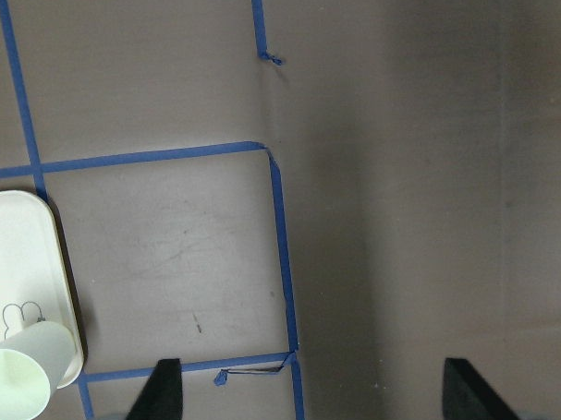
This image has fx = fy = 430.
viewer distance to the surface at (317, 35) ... 421 millimeters.
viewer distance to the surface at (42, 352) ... 406 millimeters.
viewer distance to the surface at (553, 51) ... 432 millimeters.
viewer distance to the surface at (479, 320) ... 483 millimeters.
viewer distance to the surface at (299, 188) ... 449 millimeters.
